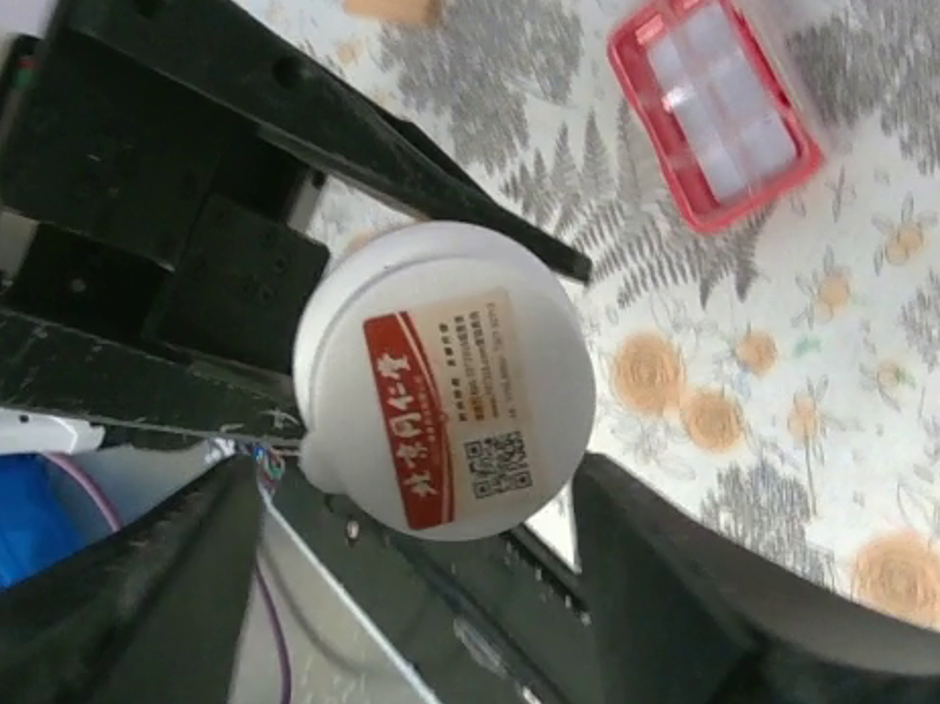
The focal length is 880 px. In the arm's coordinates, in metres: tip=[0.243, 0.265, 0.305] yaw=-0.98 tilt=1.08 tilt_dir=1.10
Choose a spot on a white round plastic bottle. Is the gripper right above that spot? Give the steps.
White round plastic bottle: at (444, 381)
Going straight down, the gripper lands at: (903, 403)
Error right in the image ≈ 0.023 m (measured in the arm's xy plane; from this camera angle, the point appears left of the landing spot)
Error up in the image ≈ 0.015 m
Image right, in the arm's axes = (cos(yaw), sin(yaw)) = (cos(-0.98), sin(-0.98)) = (0.557, -0.830)
Image up, in the arm's axes = (-sin(yaw), cos(yaw)) = (0.830, 0.557)
Move = error right × image right + error up × image up = 0.023 × (0.557, -0.830) + 0.015 × (0.830, 0.557) = (0.025, -0.011) m
Goal = tip + move = (0.243, 0.265) + (0.025, -0.011) = (0.268, 0.254) m
Length of the move = √(0.025² + (-0.011)²) = 0.027 m
Lined up (within 0.02 m)? 0.027 ≥ 0.02, so no
